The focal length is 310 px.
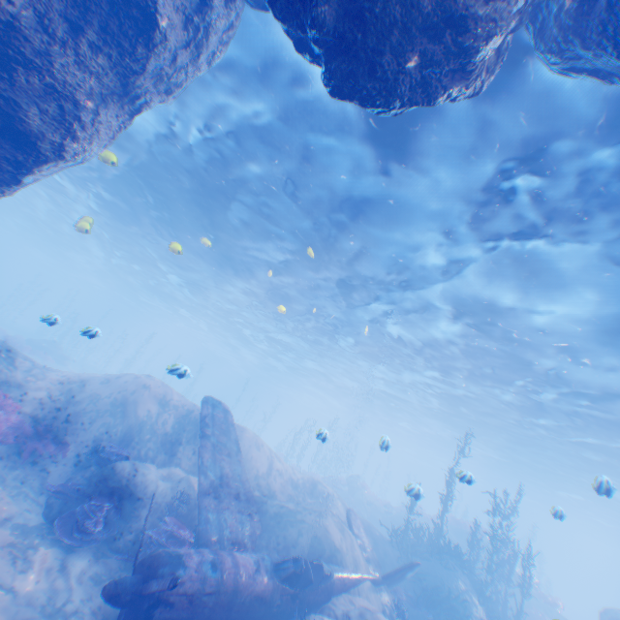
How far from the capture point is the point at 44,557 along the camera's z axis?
6.76 meters

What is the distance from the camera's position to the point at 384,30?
4.74 m

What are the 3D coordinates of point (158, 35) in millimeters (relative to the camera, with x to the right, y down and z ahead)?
(-3066, -5554, 6270)

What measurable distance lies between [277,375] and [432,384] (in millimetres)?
38560

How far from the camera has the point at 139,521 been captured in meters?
8.89

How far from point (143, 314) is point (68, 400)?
216ft

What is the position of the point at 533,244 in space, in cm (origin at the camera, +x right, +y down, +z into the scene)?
(750, -220, 1041)

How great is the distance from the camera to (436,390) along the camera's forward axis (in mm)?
27250

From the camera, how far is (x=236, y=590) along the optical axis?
712 cm

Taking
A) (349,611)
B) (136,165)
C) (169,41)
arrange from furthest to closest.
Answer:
(136,165), (349,611), (169,41)

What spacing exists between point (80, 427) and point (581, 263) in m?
18.1

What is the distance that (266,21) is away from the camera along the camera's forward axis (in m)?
8.20

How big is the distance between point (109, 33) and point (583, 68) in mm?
8893

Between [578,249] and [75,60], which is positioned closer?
[75,60]

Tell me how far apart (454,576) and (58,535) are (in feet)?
55.8

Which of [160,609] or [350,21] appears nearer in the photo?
[350,21]

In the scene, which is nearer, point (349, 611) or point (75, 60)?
point (75, 60)

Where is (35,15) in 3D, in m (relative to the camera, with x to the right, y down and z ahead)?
(-4.77, -5.12, 5.38)

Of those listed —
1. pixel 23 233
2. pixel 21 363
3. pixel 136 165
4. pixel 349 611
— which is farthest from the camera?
pixel 23 233

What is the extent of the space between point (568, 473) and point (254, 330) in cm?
3599

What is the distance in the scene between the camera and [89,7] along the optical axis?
573 centimetres

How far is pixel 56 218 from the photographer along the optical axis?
1332 inches

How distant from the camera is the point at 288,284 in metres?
21.8
